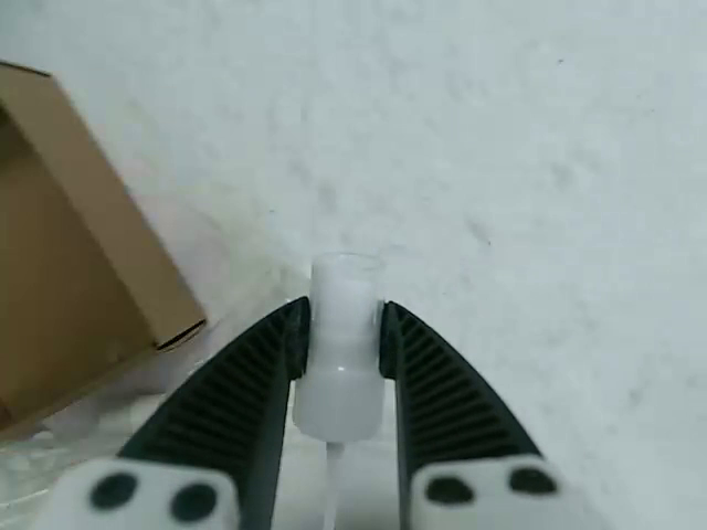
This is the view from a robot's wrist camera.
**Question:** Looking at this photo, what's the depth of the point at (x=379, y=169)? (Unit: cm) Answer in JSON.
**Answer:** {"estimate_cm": 24.8}

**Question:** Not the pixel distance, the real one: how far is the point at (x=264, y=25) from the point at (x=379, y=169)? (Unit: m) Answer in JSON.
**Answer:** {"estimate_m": 0.090}

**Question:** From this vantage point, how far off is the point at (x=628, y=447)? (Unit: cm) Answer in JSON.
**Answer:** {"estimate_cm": 24.5}

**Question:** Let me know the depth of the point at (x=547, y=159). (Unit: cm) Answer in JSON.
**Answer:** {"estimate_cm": 23.4}

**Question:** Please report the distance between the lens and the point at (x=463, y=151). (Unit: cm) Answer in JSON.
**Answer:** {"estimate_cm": 24.0}

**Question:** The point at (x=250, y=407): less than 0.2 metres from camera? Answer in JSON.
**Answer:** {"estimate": true}

